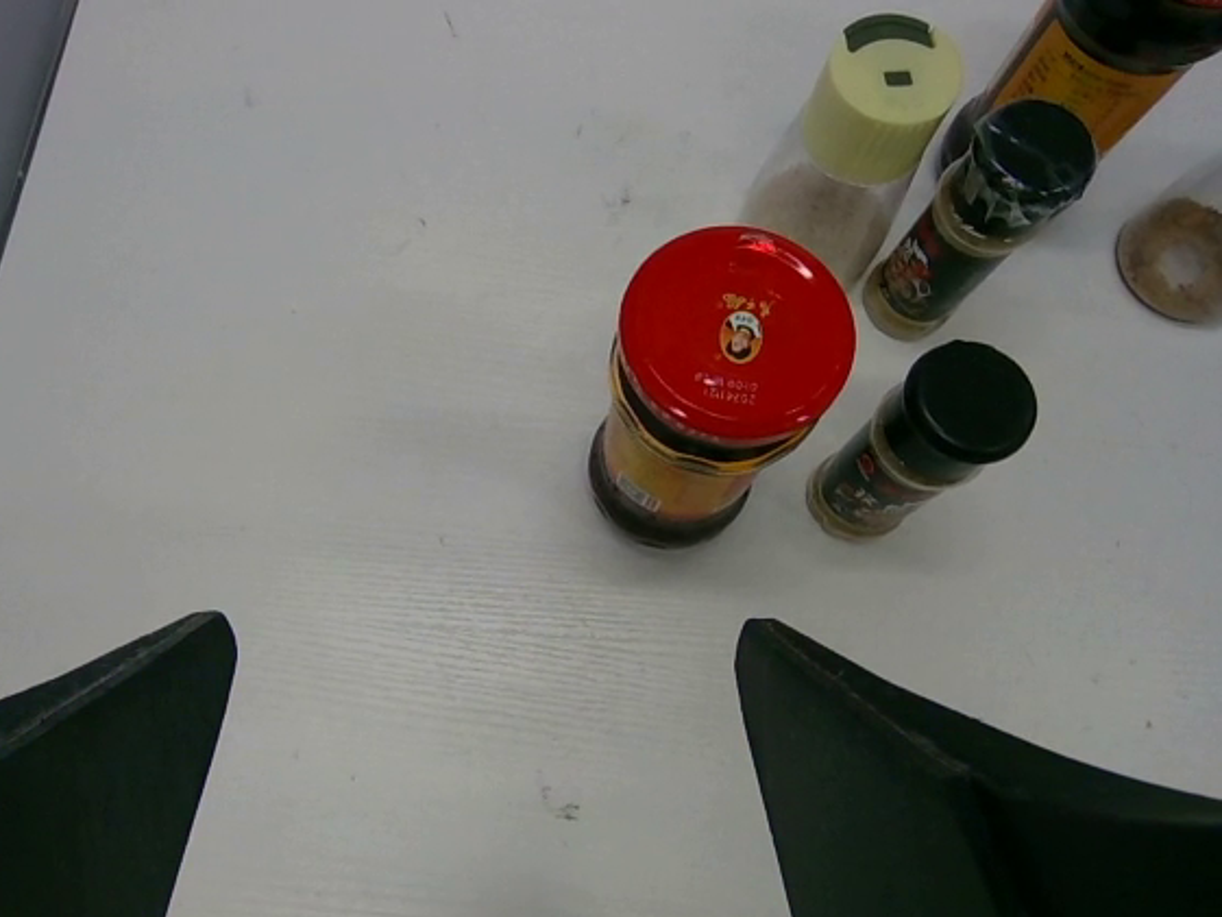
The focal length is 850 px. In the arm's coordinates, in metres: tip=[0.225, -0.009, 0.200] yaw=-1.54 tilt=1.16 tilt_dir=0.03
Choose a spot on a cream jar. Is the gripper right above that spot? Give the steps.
Cream jar: at (876, 123)
Going straight down, the gripper lands at: (503, 715)
Error right in the image ≈ 0.126 m
Error up in the image ≈ 0.187 m
Image right, in the arm's axes = (cos(yaw), sin(yaw)) = (cos(-1.54), sin(-1.54)) = (0.031, -1.000)
Image up, in the arm's axes = (-sin(yaw), cos(yaw)) = (1.000, 0.031)
Move = error right × image right + error up × image up = 0.126 × (0.031, -1.000) + 0.187 × (1.000, 0.031) = (0.191, -0.120) m
Goal = tip + move = (0.225, -0.009) + (0.191, -0.120) = (0.416, -0.129) m
Length of the move = √(0.191² + (-0.120)²) = 0.226 m
Lined up (within 0.02 m)? 0.226 ≥ 0.02, so no
